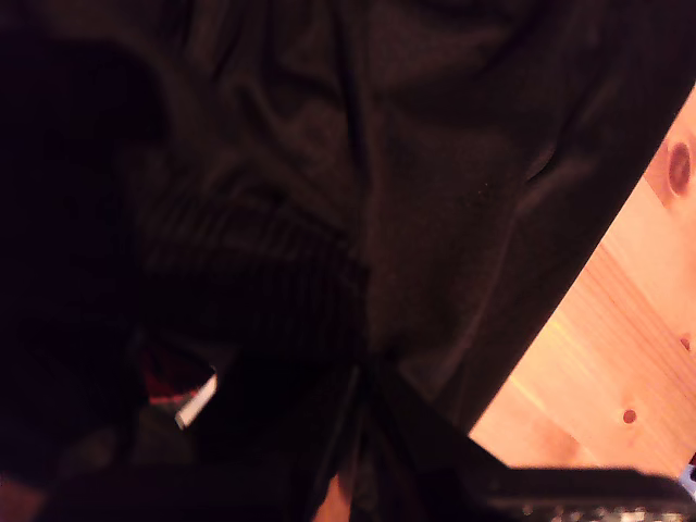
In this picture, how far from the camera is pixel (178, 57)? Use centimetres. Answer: about 20.1 centimetres
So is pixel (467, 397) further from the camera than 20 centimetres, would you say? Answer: yep
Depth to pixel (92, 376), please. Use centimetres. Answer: about 20.1 centimetres
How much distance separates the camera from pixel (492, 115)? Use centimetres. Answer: about 26.8 centimetres
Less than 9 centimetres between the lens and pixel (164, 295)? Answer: nope
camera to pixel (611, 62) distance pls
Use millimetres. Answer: about 288 millimetres
